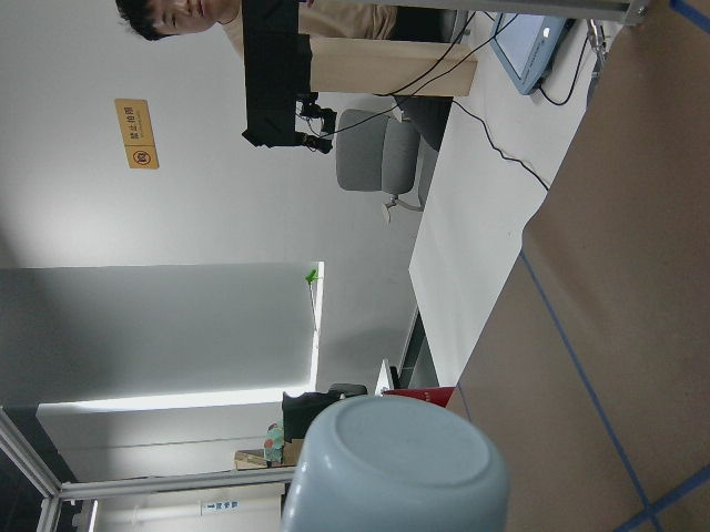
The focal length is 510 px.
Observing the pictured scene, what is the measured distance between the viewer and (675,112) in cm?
50.3

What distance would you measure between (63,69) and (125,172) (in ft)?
1.930

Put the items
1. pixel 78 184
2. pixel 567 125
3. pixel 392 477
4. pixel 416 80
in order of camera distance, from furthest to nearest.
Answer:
pixel 78 184 → pixel 416 80 → pixel 567 125 → pixel 392 477

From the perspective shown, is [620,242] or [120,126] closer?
[620,242]

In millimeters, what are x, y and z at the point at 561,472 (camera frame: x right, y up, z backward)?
(287, -292, -717)

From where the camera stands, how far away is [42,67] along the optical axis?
7.659ft

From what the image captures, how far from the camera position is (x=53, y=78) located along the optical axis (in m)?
2.377

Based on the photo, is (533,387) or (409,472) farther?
(533,387)

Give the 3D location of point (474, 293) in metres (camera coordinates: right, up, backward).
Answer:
(0.291, -0.071, -1.266)

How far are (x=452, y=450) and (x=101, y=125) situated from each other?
2.859 meters

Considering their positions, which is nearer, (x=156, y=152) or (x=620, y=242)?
(x=620, y=242)

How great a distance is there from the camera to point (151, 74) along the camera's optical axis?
2.430 metres

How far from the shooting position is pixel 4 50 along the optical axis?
7.418 feet

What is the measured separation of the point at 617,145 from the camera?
58.7 centimetres

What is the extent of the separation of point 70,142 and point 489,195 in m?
2.327

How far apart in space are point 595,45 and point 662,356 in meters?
0.460

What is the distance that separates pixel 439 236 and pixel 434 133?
12.10 inches

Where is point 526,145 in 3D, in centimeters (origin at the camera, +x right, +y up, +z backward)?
(33.1, 23.1, -99.9)

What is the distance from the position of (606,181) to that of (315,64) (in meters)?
0.782

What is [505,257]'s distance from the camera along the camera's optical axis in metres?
1.101

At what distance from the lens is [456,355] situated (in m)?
1.389

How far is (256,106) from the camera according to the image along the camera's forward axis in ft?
4.038

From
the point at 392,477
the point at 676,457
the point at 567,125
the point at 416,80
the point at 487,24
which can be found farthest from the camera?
the point at 416,80
